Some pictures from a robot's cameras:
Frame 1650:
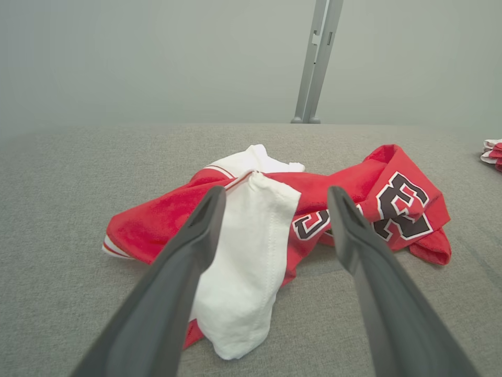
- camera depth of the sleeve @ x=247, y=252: 194 mm
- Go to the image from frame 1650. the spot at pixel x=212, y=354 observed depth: 201 mm
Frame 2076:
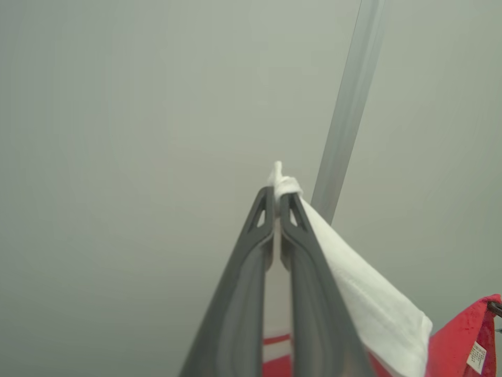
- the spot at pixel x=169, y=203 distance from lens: 481 mm
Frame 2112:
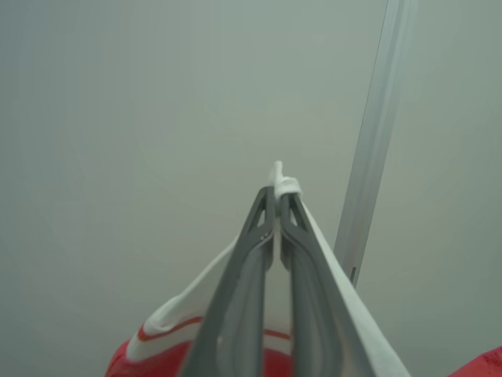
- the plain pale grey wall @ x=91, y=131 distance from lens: 378 mm
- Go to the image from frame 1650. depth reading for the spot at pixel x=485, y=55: 808 mm
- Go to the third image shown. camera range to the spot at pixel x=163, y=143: 388 mm
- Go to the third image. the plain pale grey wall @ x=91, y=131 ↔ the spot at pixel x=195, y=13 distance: 230 mm
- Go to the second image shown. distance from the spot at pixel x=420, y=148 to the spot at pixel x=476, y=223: 270 mm
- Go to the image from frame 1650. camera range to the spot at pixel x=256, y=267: 193 mm
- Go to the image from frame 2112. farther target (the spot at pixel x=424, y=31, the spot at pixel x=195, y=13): The spot at pixel x=424, y=31
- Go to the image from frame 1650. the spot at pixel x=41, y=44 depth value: 604 mm
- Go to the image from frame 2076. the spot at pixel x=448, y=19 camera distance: 477 mm
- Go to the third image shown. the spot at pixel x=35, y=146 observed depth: 372 mm
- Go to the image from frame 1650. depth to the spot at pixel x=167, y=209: 246 mm
